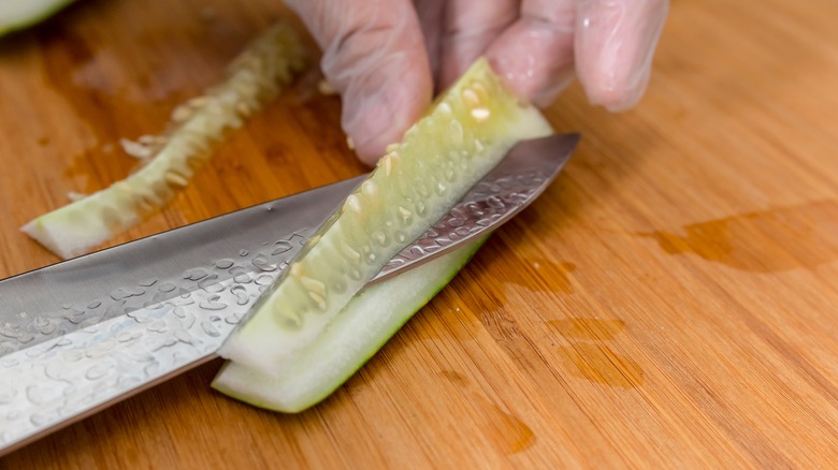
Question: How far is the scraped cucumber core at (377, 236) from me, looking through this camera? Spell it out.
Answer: Two hundred twenty-one millimetres.

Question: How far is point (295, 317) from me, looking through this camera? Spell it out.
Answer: Two hundred four millimetres.

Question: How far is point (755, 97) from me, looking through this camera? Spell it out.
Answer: Two hundred ninety-five millimetres.

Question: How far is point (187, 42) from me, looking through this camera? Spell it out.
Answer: Three hundred nine millimetres.

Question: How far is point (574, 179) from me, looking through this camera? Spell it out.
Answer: Two hundred sixty-six millimetres.

